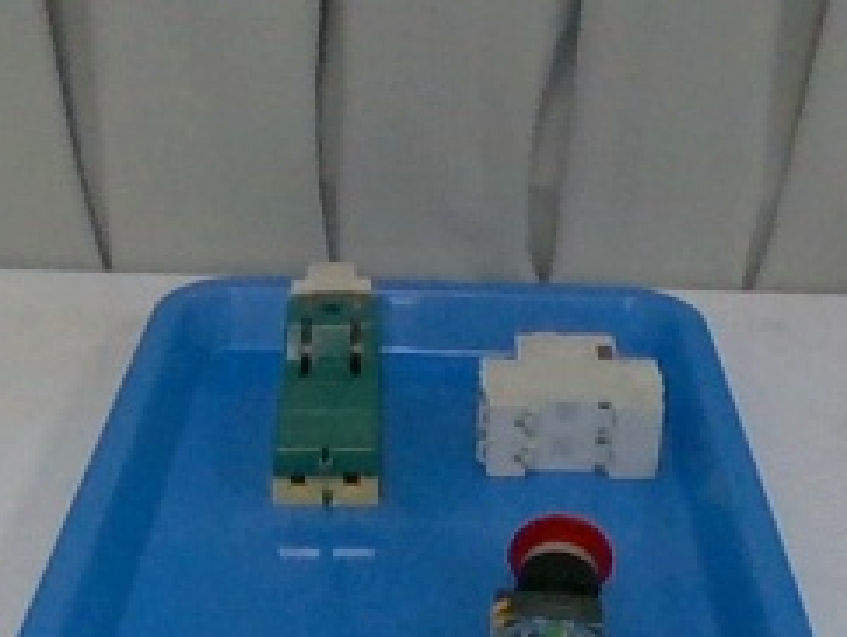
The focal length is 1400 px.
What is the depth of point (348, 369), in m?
0.601
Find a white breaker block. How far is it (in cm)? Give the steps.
Pixel: (568, 404)
Edge pixels: (480, 402), (662, 408)
Apparent size = √((662 - 480)² + (408 - 402)²) = 182 px
Physical size ≈ 7.5 cm
Depth = focal length × physical size / apparent size = 1400 × 7.5 / 182 = 57.7 cm
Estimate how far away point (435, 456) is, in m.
0.604
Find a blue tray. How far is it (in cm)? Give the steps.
Pixel: (218, 631)
Edge pixels: (68, 523), (779, 541)
Apparent size = √((779 - 68)² + (541 - 523)²) = 711 px
Physical size ≈ 25.6 cm
Depth = focal length × physical size / apparent size = 1400 × 25.6 / 711 = 50.4 cm
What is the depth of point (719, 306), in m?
0.736
